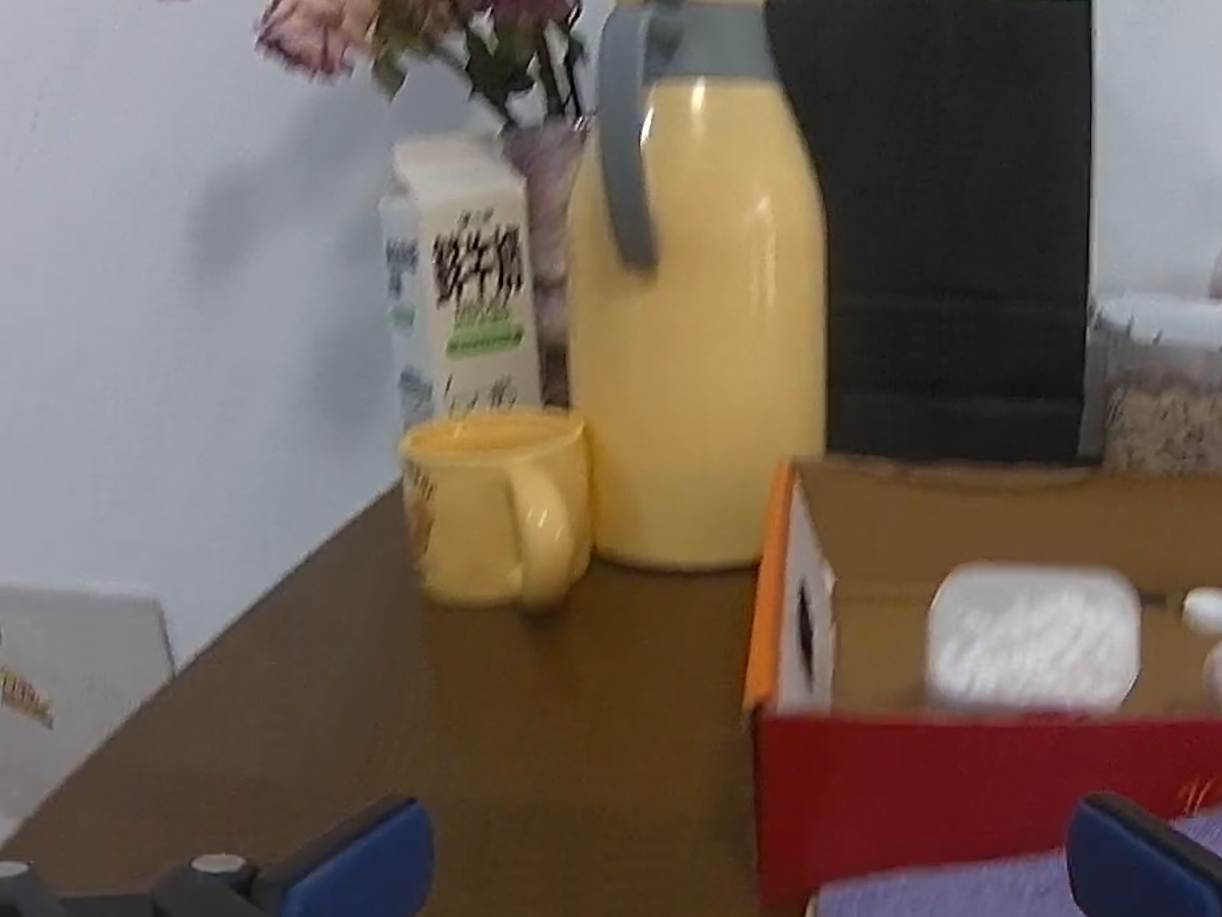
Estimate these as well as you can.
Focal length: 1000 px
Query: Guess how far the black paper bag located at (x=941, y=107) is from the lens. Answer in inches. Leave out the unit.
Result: 22.0
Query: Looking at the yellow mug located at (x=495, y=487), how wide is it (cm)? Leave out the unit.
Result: 9.1
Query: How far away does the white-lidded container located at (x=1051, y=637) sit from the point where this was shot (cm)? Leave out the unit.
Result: 29.7
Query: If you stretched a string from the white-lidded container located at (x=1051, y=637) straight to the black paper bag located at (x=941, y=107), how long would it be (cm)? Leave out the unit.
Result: 39.9
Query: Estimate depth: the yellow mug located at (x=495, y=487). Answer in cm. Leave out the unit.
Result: 45.4
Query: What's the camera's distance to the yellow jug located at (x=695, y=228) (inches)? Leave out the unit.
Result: 18.0
